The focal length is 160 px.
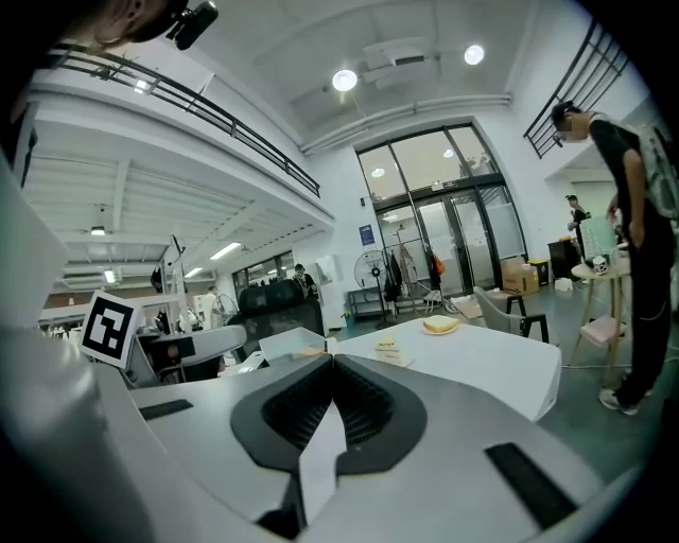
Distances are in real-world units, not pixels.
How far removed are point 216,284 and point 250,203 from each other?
366.0cm

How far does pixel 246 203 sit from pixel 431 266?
3.711 m

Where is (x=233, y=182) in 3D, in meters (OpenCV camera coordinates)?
(-1.146, -1.045, 1.503)

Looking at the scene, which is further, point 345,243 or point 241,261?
point 241,261

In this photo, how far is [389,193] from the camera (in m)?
3.517

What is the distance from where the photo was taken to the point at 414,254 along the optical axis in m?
3.306

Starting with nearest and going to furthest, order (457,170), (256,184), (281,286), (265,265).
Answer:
(281,286) → (256,184) → (457,170) → (265,265)

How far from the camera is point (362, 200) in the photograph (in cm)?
348.9

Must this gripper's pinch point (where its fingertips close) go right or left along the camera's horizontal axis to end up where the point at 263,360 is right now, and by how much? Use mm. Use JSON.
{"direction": "left", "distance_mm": 223}

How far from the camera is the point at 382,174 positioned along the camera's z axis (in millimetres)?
3566

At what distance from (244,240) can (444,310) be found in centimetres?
468.5

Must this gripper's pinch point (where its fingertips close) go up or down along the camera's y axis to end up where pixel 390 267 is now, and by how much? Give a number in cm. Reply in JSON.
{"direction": "up", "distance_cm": 19.9}

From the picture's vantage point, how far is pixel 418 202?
3257 mm

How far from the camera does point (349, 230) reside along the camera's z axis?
3671 mm

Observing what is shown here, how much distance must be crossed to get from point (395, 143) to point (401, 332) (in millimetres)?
4811

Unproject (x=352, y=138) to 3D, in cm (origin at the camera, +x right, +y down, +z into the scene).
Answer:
(47.3, -361.0, 348.4)

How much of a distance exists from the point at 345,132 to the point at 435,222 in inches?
121.52

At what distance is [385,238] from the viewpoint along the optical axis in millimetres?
3566

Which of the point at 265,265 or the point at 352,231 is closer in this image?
the point at 352,231

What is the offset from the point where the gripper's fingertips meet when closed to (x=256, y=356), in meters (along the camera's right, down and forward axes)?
(-0.270, 0.237, 0.392)

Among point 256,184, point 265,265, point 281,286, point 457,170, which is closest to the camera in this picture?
point 281,286

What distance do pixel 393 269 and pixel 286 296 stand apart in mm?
2764

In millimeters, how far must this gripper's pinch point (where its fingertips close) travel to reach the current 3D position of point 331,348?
409

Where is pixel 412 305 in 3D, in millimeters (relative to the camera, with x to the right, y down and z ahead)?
(1639, 664, 3181)

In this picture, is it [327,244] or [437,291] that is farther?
[327,244]

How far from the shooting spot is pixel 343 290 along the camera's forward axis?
3.578m

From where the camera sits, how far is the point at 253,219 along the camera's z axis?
2.883 metres
